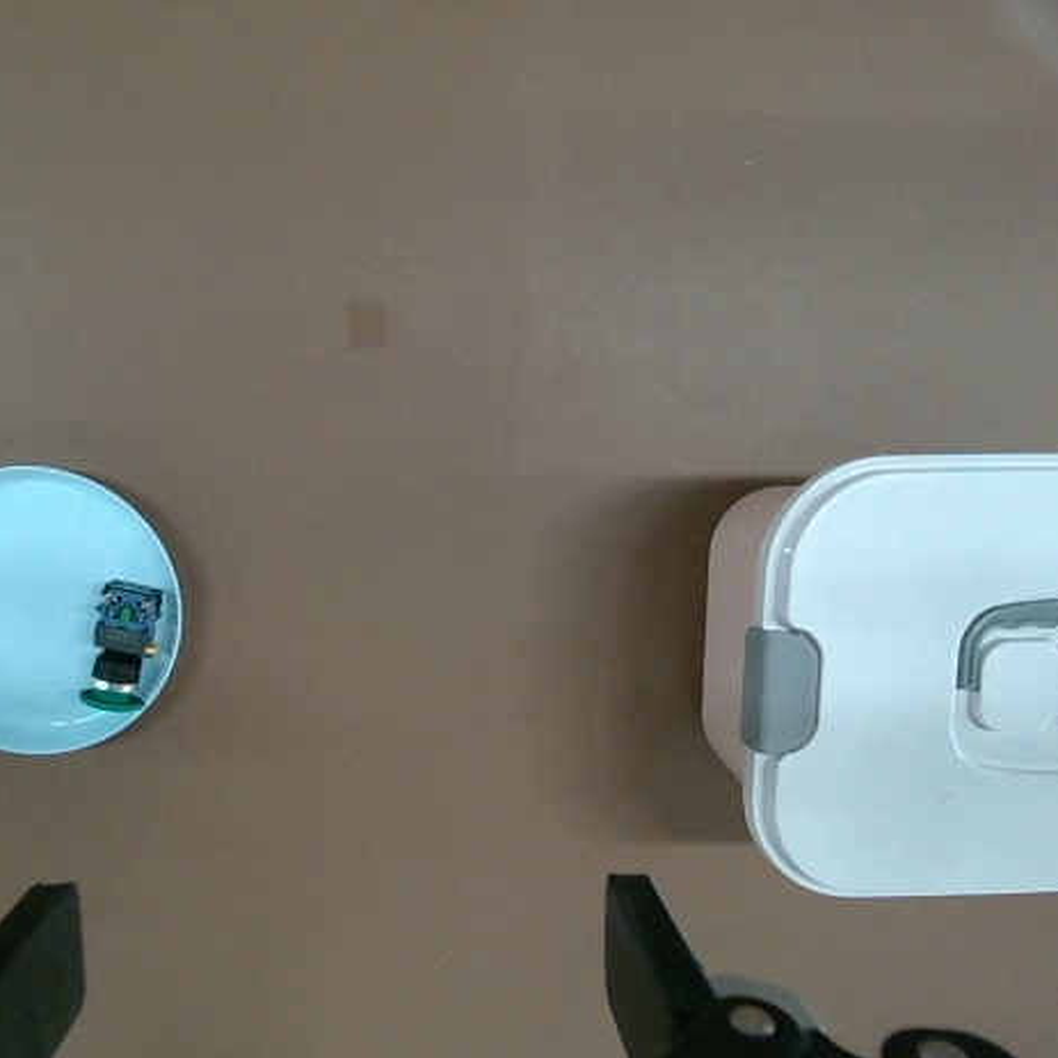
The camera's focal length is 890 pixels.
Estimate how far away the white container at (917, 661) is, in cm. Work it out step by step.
True span ~ 23.2 cm
Opposite edges: (916, 458), (916, 894)
Span in pixels = 894 - 458 = 436 px
Distance from the camera = focal length * true span / span in pixels = 890 * 23.2 / 436 = 47.4 cm
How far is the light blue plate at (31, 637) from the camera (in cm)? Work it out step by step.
True span ~ 18.3 cm
Opposite edges: (31, 467), (31, 752)
Span in pixels = 752 - 467 = 285 px
Distance from the camera = focal length * true span / span in pixels = 890 * 18.3 / 285 = 57.1 cm
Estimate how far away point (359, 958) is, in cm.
61.7
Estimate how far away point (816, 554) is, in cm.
43.8
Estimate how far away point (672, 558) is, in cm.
58.8
